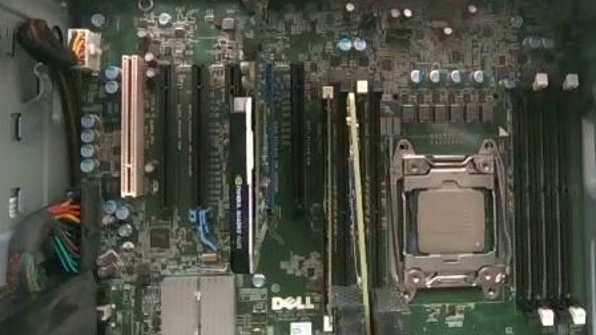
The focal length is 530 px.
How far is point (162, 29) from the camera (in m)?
0.336
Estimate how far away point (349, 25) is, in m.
0.343
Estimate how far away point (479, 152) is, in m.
0.343
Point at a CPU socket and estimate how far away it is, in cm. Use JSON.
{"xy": [451, 229], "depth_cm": 33.3}
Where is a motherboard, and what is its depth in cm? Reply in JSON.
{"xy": [289, 154], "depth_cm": 33.6}
